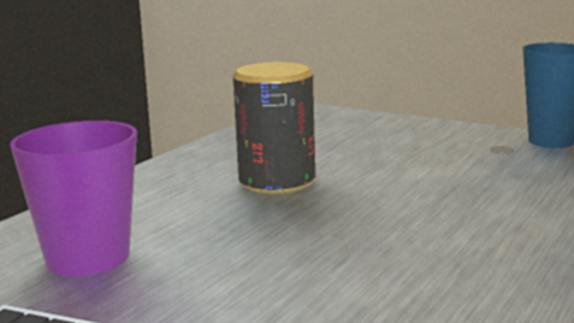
**Estimate how far the can @ (274, 127) lies from the cup @ (554, 92) in the physical scene.**
Somewhere around 307 millimeters.

**Measure how much further back the cup @ (554, 92) is relative to the surface at (96, 134).**
Estimated 171 millimeters.

**I need the actual distance from the surface at (258, 92) to the surface at (231, 192), not the on-screen one.**
Straight line: 102 millimeters.

